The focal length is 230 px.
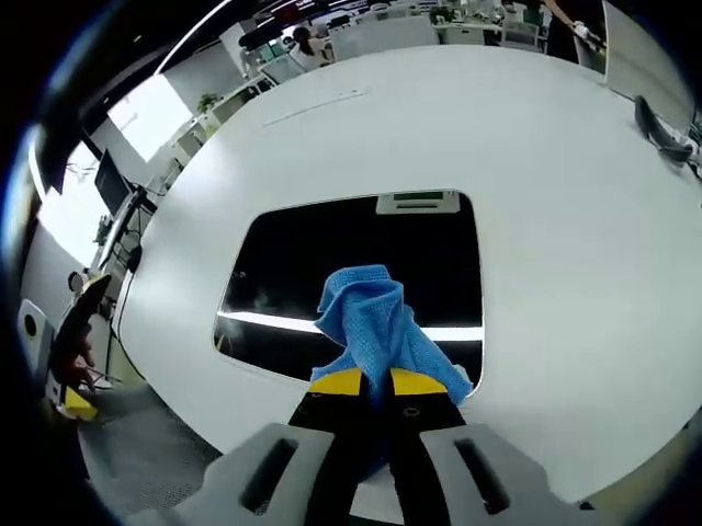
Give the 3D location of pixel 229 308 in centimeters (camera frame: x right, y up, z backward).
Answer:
(-12.9, -4.0, -19.3)

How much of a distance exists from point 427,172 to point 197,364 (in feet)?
0.992

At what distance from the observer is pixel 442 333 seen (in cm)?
12.8

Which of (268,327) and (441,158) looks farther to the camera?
(441,158)

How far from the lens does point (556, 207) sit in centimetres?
14.3

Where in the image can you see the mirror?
[351,274]

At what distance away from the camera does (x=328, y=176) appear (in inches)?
9.49

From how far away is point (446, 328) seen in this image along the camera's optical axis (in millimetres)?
129

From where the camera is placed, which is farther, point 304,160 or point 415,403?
point 304,160

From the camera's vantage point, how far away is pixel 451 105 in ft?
0.842

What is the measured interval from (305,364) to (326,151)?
0.252m

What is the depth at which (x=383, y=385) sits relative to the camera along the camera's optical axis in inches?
3.70

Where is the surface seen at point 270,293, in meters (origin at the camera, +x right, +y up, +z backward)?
(-0.079, -0.023, -0.184)

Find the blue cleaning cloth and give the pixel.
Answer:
(378,329)

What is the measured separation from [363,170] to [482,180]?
12.0 centimetres

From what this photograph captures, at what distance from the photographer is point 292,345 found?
6.11 inches

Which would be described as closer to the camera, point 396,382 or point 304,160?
point 396,382

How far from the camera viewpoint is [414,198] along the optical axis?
18.6 centimetres

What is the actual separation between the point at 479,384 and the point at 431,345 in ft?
0.143
